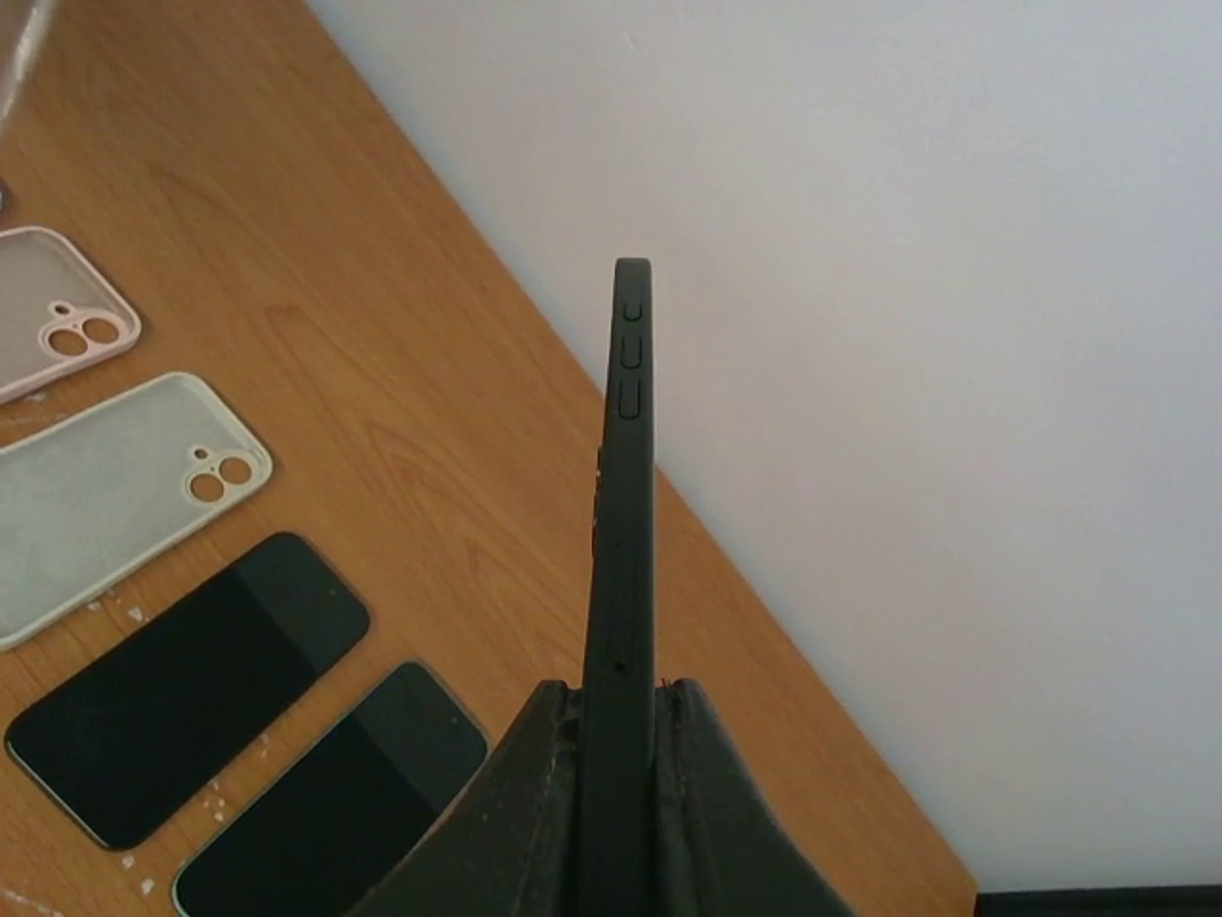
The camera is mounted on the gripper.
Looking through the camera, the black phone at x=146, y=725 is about 31.8 centimetres away.
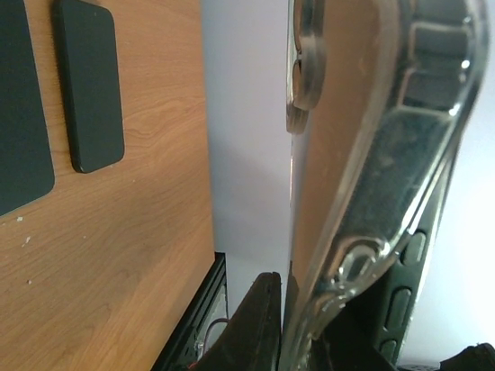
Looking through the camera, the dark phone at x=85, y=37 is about 30.8 centimetres away.
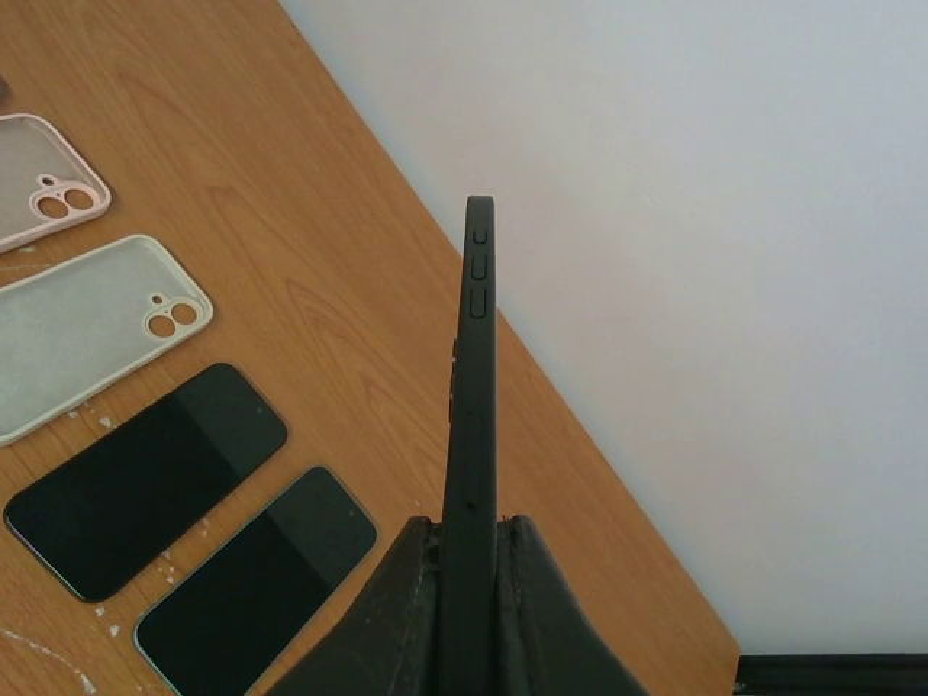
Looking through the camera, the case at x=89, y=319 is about 34.1 centimetres away.
